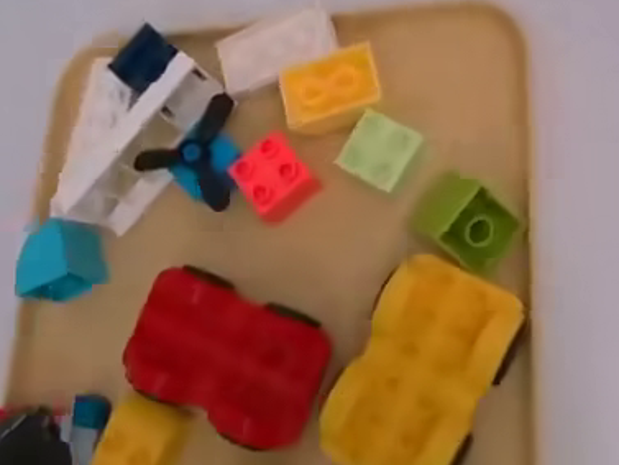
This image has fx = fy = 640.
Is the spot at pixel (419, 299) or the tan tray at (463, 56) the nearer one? The spot at pixel (419, 299)
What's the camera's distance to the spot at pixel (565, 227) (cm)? 27.9 cm
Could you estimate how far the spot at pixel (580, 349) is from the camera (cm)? 26.7 cm
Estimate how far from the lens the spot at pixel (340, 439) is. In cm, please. 26.5 cm
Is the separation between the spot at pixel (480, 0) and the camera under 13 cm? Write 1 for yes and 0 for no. 0
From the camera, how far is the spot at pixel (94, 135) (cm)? 36.1 cm
